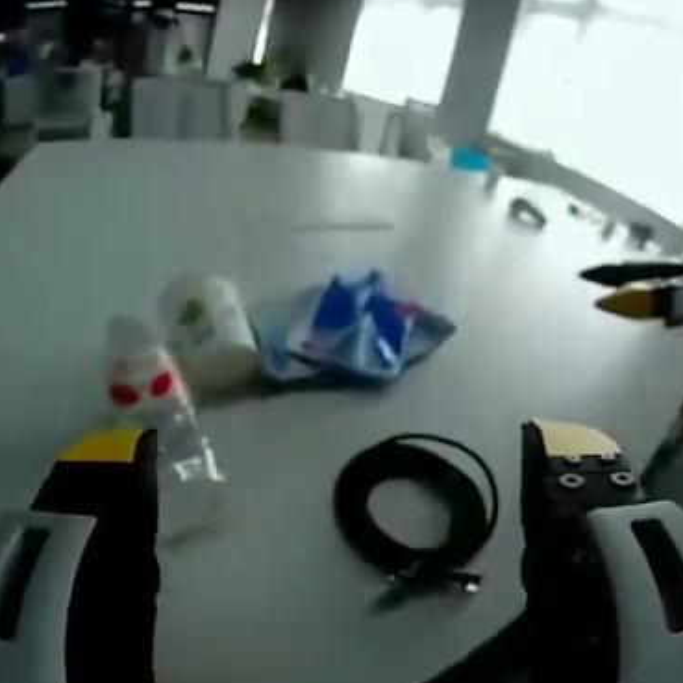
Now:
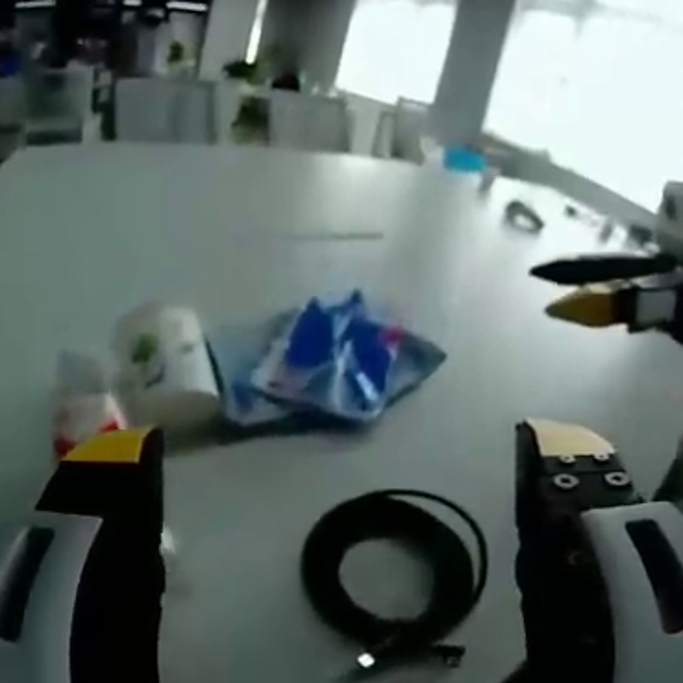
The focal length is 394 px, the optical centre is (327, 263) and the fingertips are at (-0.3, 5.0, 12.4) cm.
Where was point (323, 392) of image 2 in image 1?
[349, 353]
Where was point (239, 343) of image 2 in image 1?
[271, 313]
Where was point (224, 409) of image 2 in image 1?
[264, 366]
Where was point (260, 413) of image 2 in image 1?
[293, 371]
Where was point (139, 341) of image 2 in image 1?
[186, 305]
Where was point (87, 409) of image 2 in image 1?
[143, 362]
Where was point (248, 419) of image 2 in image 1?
[284, 375]
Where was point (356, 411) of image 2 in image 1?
[378, 369]
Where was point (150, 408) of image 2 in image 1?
[198, 364]
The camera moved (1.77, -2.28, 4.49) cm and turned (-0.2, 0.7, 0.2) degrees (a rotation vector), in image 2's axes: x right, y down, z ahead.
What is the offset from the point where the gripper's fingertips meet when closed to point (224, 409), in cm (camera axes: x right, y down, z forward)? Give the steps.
In image 1: (264, 366)
Lens distortion: too large to triangulate
Depth by eye ~ 25.9 cm
Right of the camera ~ -7.3 cm
Down from the camera ~ 10.4 cm
Offset = (right, down, depth) - fingertips = (-7.3, 10.4, 25.9) - (-0.3, 5.0, 12.4) = (-7.0, 5.4, 13.5) cm
Is that point where the fingertips would close? no
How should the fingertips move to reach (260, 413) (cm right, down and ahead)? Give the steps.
In image 1: (293, 371)
Lens distortion: too large to triangulate
Depth by eye ~ 27.5 cm
Right of the camera ~ -5.0 cm
Down from the camera ~ 11.1 cm
Offset = (right, down, depth) - fingertips = (-5.0, 11.1, 27.5) - (-0.3, 5.0, 12.4) = (-4.7, 6.1, 15.1) cm
Is that point where the fingertips would close? no
